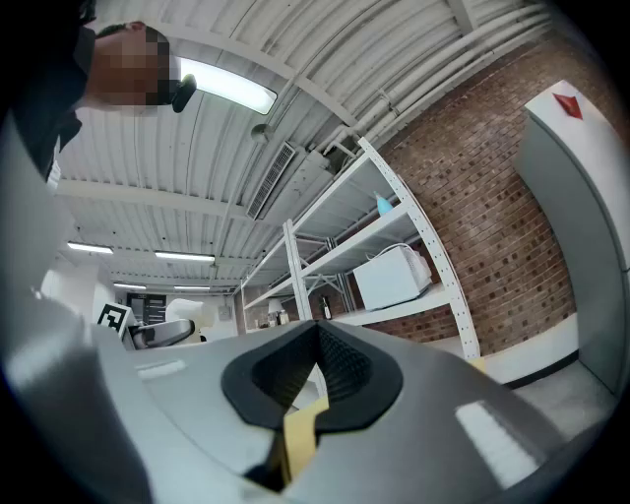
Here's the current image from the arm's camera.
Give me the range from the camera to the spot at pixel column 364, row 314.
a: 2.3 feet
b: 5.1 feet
a
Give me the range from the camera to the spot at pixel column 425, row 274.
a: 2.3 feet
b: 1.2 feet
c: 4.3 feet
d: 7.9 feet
a
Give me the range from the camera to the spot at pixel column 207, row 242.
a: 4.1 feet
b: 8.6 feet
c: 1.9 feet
b
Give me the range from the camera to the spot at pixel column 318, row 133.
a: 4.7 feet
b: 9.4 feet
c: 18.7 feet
a
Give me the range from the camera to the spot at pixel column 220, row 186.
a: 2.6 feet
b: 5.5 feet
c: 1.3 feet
b
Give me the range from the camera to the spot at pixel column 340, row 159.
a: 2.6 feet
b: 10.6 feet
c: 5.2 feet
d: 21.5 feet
c
